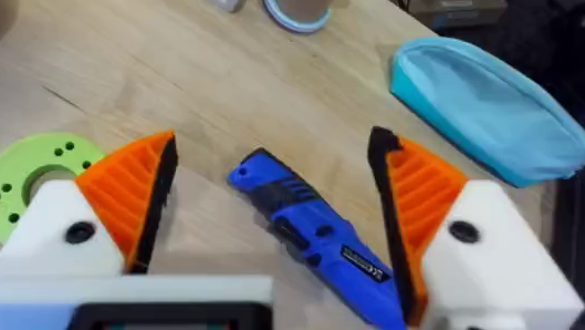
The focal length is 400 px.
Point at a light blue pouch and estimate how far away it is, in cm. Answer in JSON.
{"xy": [489, 109], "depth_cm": 42.5}
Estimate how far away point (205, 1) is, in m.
0.407
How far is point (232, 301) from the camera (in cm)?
9.3
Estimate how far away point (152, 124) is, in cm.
34.8
